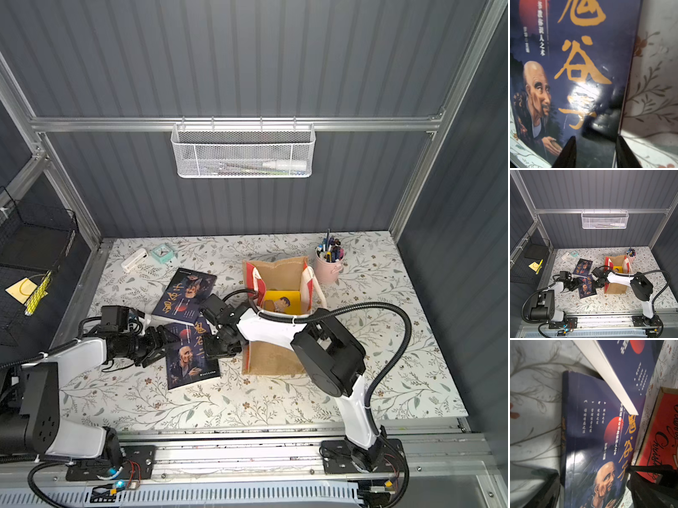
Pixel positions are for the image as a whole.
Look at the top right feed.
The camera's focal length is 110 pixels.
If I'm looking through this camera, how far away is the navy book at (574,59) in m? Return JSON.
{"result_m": 0.087}

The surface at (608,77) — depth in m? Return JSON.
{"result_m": 0.081}

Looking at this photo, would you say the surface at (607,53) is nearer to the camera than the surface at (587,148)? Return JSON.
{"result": true}

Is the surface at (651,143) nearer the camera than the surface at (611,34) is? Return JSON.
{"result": false}

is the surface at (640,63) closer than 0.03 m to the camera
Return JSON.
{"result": false}

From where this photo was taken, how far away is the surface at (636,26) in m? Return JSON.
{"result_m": 0.065}

